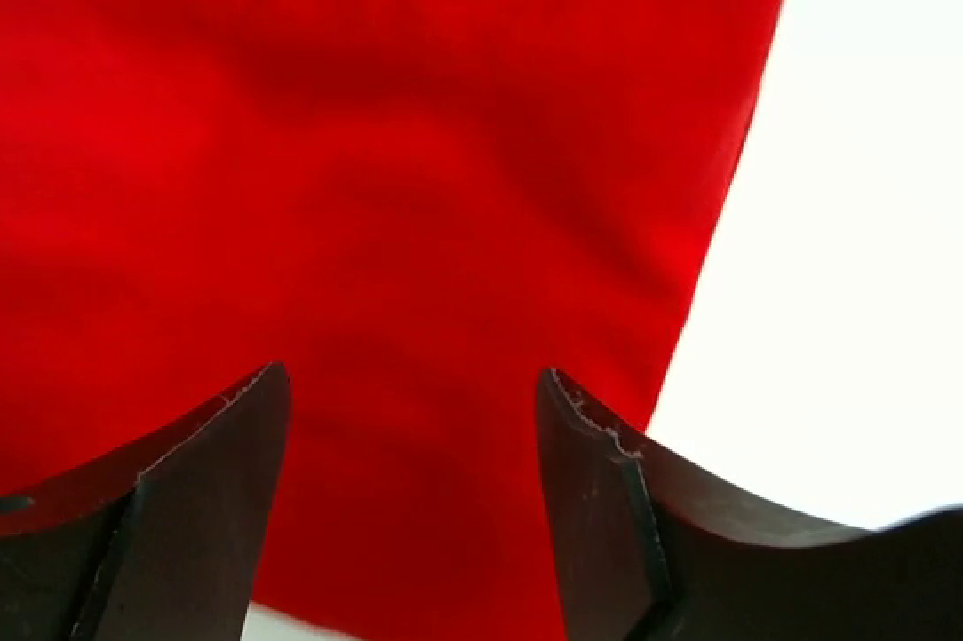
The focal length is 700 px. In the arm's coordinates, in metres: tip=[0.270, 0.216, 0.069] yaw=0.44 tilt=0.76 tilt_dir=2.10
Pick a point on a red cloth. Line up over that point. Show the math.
Red cloth: at (393, 134)
Where the gripper would land: (430, 347)
Offset right in the picture ≈ -0.010 m
Offset up in the picture ≈ 0.059 m
Picture right, in the arm's axes = (cos(yaw), sin(yaw)) = (cos(0.44), sin(0.44)) = (0.905, 0.426)
Picture up, in the arm's axes = (-sin(yaw), cos(yaw)) = (-0.426, 0.905)
Move = offset right × picture right + offset up × picture up = -0.010 × (0.905, 0.426) + 0.059 × (-0.426, 0.905) = (-0.034, 0.049) m
New position = tip + move = (0.270, 0.216) + (-0.034, 0.049) = (0.236, 0.265) m
Length of the move = √((-0.034)² + 0.049²) = 0.060 m
Lined up to begin with (within 0.02 m)? 0.060 ≥ 0.02, so no
